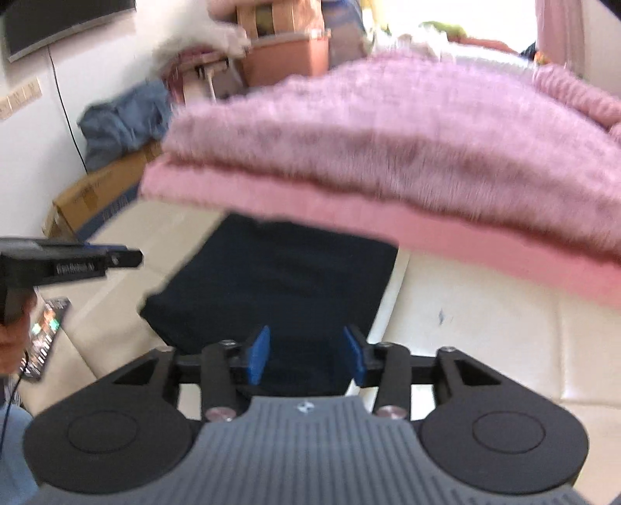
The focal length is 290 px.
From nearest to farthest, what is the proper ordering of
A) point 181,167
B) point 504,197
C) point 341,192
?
point 504,197
point 341,192
point 181,167

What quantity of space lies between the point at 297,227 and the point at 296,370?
17.6 cm

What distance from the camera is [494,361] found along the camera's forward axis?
0.22 metres

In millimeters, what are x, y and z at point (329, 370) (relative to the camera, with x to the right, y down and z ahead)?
(18, 88, 225)

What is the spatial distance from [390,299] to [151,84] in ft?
4.85

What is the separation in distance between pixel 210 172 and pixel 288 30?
58.05 inches

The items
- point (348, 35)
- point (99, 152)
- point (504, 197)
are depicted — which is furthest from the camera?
point (348, 35)

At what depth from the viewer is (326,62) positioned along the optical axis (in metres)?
1.71

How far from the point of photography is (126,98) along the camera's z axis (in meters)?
0.96

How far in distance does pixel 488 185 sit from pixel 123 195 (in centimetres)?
135.1

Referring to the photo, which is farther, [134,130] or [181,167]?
[134,130]

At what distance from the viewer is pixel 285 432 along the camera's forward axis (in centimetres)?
5.0

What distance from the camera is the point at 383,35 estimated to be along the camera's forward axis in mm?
1681

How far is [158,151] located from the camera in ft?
3.94

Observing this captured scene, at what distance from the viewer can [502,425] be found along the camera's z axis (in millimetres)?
45

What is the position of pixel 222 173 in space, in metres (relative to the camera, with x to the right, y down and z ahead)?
(-0.161, -0.167, 0.520)

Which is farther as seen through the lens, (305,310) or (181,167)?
(181,167)

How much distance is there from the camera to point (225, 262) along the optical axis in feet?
1.06

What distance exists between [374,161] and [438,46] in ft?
6.36

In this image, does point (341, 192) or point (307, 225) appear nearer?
point (307, 225)

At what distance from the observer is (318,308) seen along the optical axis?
265 millimetres

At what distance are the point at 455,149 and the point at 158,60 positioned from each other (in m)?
1.55

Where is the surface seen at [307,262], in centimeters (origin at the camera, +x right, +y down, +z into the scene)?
(0.0, 0.1, 30.7)
